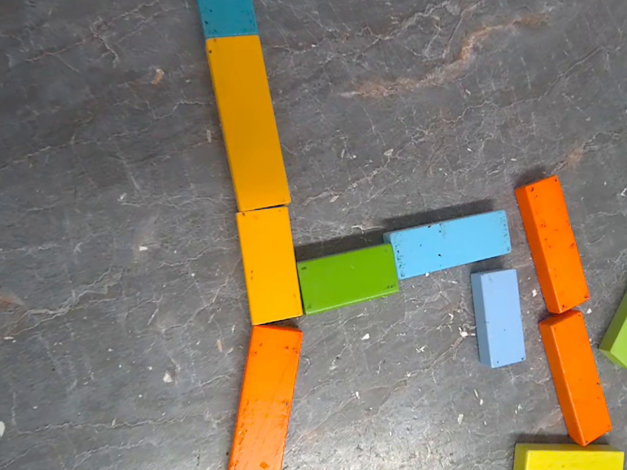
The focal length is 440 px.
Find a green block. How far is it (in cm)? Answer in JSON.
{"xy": [349, 278], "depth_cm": 26.5}
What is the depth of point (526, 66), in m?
0.324
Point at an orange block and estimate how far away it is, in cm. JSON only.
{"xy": [275, 341], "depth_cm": 25.1}
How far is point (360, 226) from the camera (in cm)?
28.3
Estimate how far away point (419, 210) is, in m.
0.296
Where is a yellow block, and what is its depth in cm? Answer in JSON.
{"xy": [235, 55], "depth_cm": 24.5}
